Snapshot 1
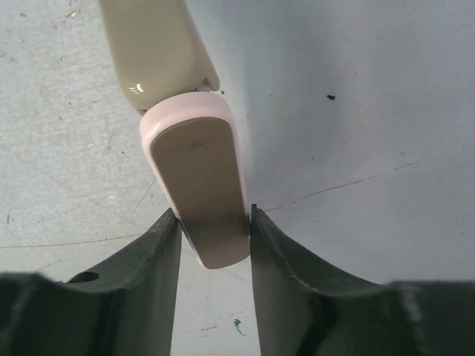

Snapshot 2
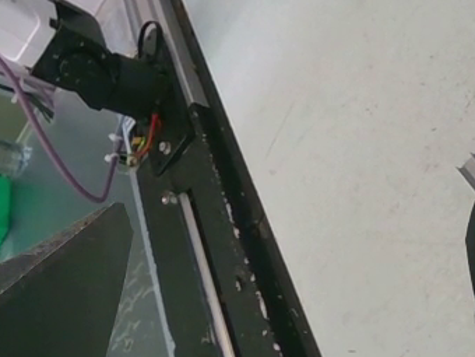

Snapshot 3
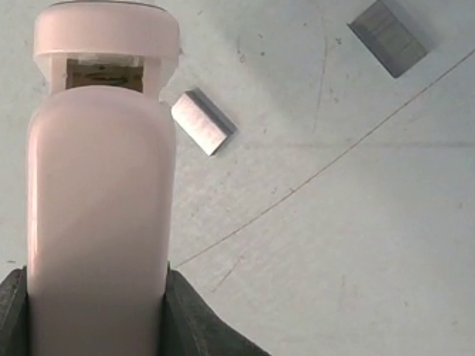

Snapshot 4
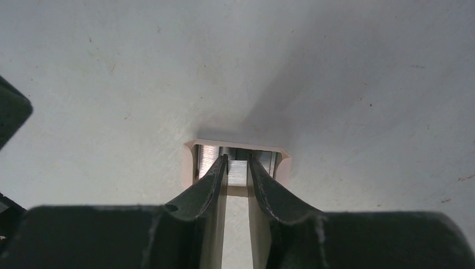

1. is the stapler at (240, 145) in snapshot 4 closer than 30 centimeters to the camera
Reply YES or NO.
YES
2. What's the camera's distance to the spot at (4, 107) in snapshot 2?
It's 105.1 centimeters away.
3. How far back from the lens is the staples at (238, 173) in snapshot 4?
I'd estimate 15.6 centimeters.
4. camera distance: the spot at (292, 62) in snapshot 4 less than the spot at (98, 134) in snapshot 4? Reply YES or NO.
YES
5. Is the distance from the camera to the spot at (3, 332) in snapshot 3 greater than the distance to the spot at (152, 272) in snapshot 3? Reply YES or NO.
NO
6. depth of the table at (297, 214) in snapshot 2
I'd say 47.2 centimeters.
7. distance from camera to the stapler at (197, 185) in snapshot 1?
Approximately 11.1 centimeters.
